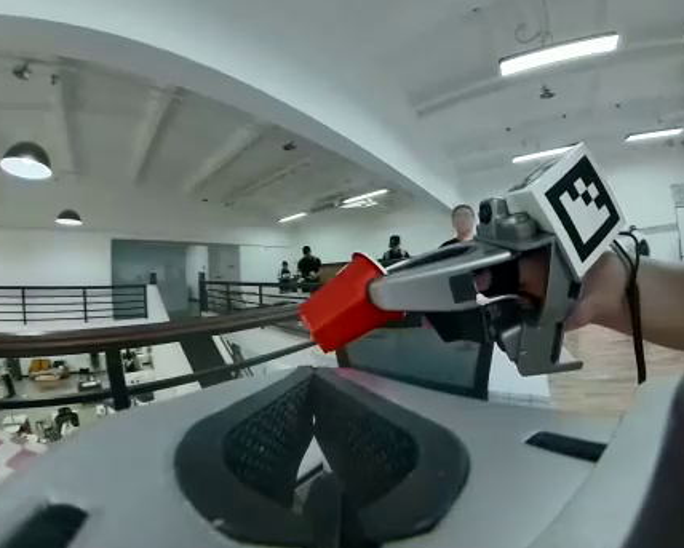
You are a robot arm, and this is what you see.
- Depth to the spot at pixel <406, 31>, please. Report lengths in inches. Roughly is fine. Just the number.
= 77
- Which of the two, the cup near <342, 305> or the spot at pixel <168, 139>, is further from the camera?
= spot at pixel <168, 139>
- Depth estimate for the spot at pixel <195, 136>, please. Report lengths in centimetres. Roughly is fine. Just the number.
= 360
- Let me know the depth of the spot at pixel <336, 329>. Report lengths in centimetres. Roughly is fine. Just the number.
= 21
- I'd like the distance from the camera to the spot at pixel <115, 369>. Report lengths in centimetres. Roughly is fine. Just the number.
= 67
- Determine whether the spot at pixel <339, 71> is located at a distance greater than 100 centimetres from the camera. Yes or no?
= Yes
